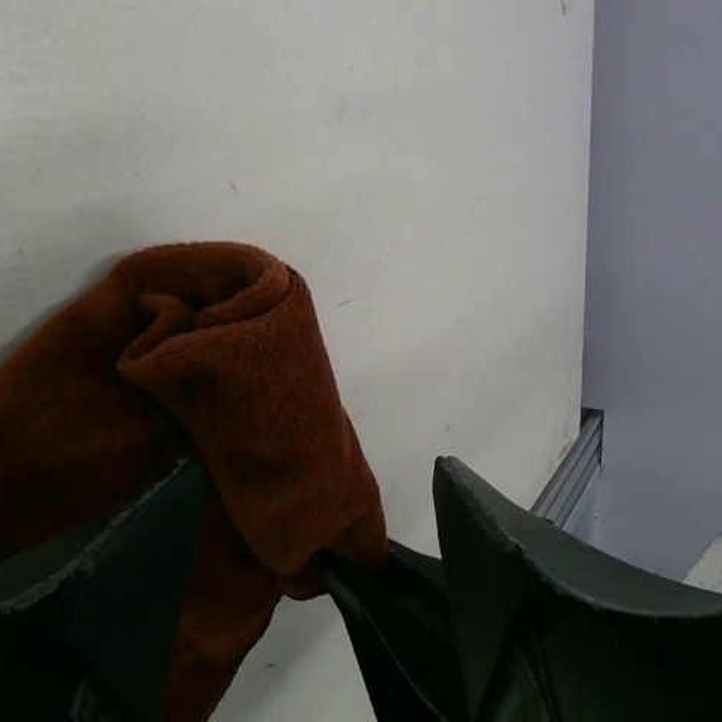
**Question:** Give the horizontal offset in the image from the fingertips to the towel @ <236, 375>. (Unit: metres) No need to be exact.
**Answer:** Something like 0.02 metres left.

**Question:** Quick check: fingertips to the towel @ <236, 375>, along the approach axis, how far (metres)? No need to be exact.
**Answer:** Estimated 0.02 metres.

